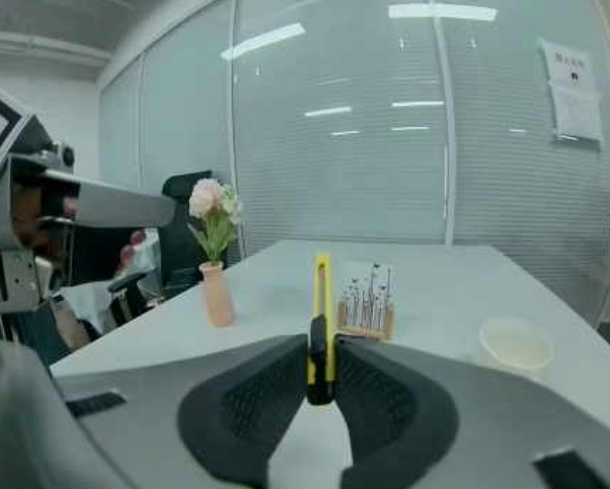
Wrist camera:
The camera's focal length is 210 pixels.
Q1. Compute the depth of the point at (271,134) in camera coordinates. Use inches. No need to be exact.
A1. Roughly 40in.

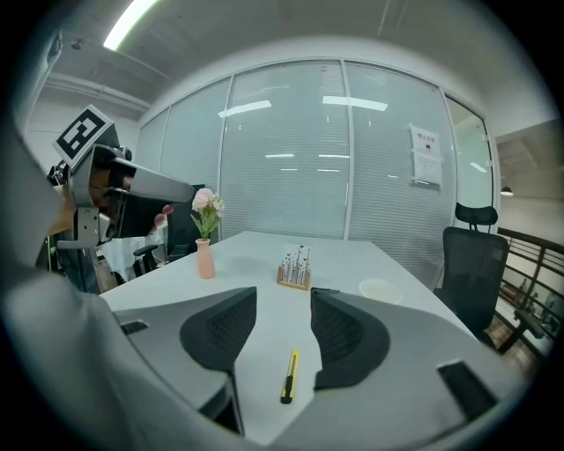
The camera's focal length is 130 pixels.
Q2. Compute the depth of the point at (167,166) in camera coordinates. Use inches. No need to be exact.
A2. Roughly 50in.

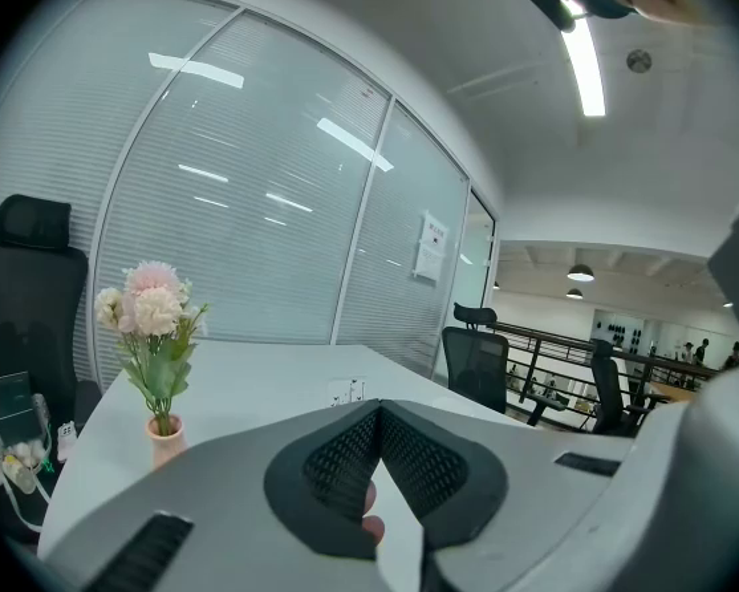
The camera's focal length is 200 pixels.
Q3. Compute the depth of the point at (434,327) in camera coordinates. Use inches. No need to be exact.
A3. Roughly 66in.

